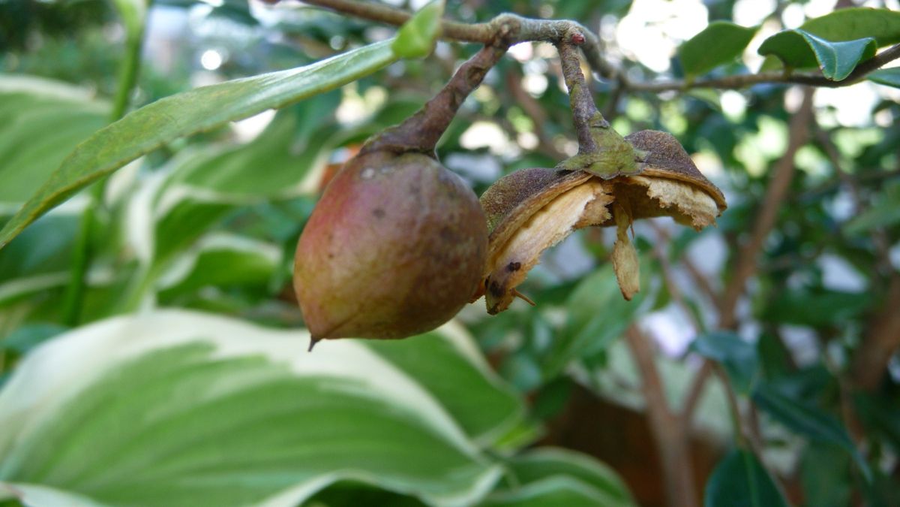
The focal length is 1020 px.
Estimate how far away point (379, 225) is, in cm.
10.0
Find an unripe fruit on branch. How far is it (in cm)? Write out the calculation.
Location: (388, 248)
Edge pixels: (307, 326), (463, 182)
Span in pixels = √((463 - 307)² + (326 - 182)²) = 212 px
Physical span ≈ 2.1 cm
Distance from the camera = focal length × physical span / span in pixels = 1020 × 2.1 / 212 = 10.1 cm
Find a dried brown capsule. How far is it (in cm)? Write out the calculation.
Location: (586, 205)
Edge pixels: (489, 245), (703, 176)
Span in pixels = √((703 - 489)² + (245 - 176)²) = 225 px
Physical span ≈ 2.4 cm
Distance from the camera = focal length × physical span / span in pixels = 1020 × 2.4 / 225 = 10.9 cm
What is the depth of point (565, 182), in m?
0.11
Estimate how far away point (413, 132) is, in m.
0.10
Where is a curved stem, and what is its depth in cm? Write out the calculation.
Location: (437, 107)
Edge pixels: (361, 151), (505, 44)
Span in pixels = √((505 - 361)² + (151 - 44)²) = 179 px
Physical span ≈ 1.8 cm
Distance from the camera = focal length × physical span / span in pixels = 1020 × 1.8 / 179 = 10.3 cm
